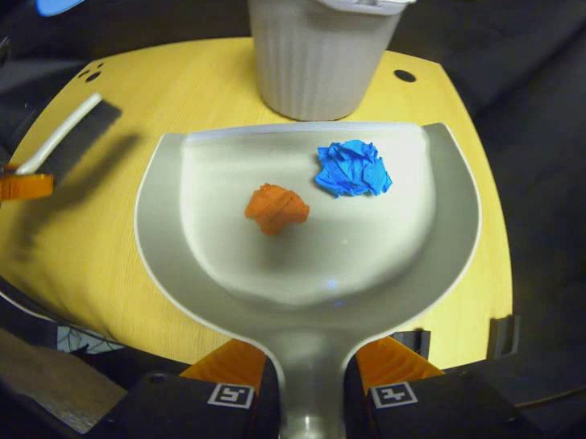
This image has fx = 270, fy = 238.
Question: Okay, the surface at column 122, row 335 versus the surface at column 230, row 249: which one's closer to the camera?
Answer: The surface at column 230, row 249

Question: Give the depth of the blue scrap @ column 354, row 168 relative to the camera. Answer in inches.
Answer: 6.9 inches

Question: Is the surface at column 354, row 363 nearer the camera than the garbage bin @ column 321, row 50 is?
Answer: Yes

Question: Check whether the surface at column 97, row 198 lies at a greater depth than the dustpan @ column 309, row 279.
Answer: Yes

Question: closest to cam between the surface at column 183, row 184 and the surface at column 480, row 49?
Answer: The surface at column 183, row 184

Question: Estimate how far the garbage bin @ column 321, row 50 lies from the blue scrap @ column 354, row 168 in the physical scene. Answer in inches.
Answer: 7.1 inches

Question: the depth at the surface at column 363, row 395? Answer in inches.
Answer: 2.8 inches

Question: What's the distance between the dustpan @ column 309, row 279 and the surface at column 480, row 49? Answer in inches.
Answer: 27.1 inches

